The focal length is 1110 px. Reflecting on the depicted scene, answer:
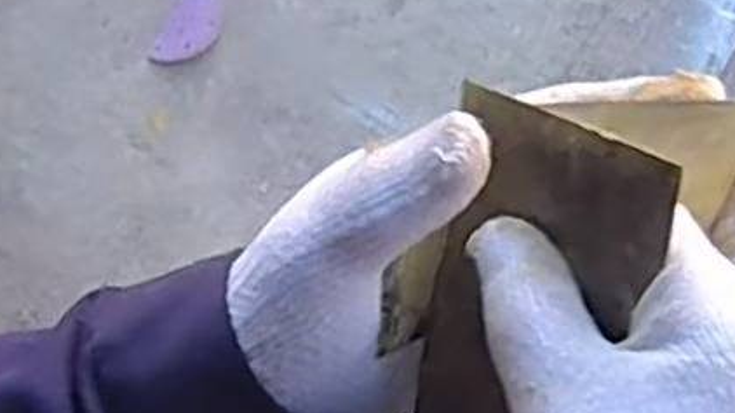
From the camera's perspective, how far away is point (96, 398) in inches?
13.62

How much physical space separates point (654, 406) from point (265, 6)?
4.457 feet

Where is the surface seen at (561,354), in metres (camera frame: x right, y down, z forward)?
(0.053, 0.040, 0.299)

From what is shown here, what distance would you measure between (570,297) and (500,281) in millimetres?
20

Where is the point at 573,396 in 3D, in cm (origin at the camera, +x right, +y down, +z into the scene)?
(5.5, 5.1, 29.4)

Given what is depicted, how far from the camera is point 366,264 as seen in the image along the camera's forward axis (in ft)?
0.992

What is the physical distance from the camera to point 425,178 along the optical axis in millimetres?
279

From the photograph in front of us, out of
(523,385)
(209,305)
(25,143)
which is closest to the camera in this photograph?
(523,385)

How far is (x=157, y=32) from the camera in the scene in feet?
5.142

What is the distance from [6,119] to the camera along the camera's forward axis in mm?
1610

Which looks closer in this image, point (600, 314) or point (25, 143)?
point (600, 314)

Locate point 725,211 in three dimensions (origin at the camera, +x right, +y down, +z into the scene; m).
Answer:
(0.117, 0.002, 0.354)

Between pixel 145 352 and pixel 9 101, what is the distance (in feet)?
4.479

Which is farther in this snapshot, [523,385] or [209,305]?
[209,305]

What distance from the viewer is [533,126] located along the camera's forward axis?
31.3 centimetres

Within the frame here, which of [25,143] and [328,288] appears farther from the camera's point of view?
[25,143]

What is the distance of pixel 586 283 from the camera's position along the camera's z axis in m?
0.317

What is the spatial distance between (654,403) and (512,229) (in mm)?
66

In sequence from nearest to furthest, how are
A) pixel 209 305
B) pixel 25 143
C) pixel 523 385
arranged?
pixel 523 385 → pixel 209 305 → pixel 25 143

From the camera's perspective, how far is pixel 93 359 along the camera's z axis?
1.149ft

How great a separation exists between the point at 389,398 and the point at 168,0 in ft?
4.224

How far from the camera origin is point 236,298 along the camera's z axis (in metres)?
0.331

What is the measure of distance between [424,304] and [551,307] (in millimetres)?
57
